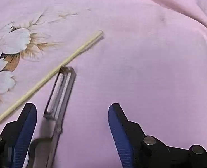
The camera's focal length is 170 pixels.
Question: how far away is pixel 6,157 from pixel 135,72
Options: 126 millimetres | 235 millimetres
Answer: 126 millimetres

Question: how far away is pixel 180,45 from pixel 170,142
Options: 378 millimetres | 713 millimetres | 201 millimetres | 106 millimetres
Answer: 106 millimetres

Question: how far away is pixel 94,68 from pixel 12,12
Options: 201 millimetres | 96 millimetres
Answer: 201 millimetres

Question: Which is farther out, pixel 12,12 or pixel 180,45?
Options: pixel 12,12 | pixel 180,45
Answer: pixel 12,12

Question: How far does pixel 135,72 lie from the point of view of this shot?
Options: 749 millimetres | 158 millimetres | 345 millimetres
Answer: 158 millimetres

Question: distance from camera to pixel 6,157?
Options: 66 millimetres | 33 millimetres
Answer: 66 millimetres

Question: Answer this for the image: pixel 94,68 closer to the camera than pixel 144,155?
Options: No | Yes
Answer: No

Question: What is the depth value of pixel 170,142?
Options: 166 millimetres | 115 millimetres
Answer: 115 millimetres

